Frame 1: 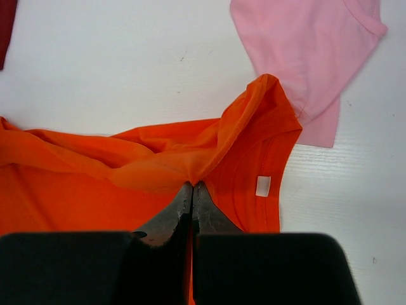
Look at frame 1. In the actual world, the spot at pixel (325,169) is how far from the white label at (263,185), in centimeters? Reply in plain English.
Measured in 3D, the distance from the spot at pixel (325,169) to the white label at (263,185) is 8 centimetres.
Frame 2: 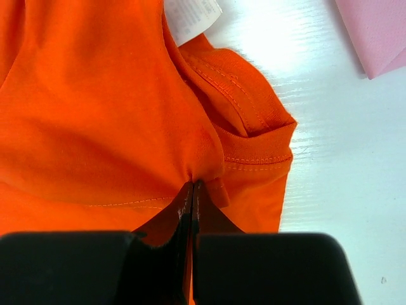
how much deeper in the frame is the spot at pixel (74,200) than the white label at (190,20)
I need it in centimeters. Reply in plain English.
The range offset of the spot at pixel (74,200) beyond the white label at (190,20) is 4 centimetres.
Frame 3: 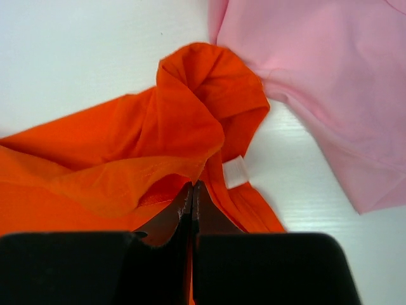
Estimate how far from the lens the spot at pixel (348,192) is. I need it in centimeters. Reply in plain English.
From where the picture was taken, the spot at pixel (348,192) is about 24 centimetres away.
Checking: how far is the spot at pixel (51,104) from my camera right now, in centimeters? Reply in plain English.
The spot at pixel (51,104) is at a depth of 30 centimetres.
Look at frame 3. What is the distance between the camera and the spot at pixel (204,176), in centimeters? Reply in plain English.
The spot at pixel (204,176) sits 25 centimetres from the camera.
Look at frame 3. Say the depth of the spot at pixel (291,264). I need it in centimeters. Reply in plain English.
Along the camera's viewing axis, the spot at pixel (291,264) is 3 centimetres out.
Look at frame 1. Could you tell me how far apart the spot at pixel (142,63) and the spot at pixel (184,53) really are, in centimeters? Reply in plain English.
Measured point to point, the spot at pixel (142,63) and the spot at pixel (184,53) are 7 centimetres apart.
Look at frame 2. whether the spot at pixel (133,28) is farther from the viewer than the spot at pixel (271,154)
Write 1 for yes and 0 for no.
0
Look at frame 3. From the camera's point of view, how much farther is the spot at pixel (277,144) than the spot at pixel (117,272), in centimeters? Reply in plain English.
The camera's distance to the spot at pixel (277,144) is greater than its distance to the spot at pixel (117,272) by 22 centimetres.
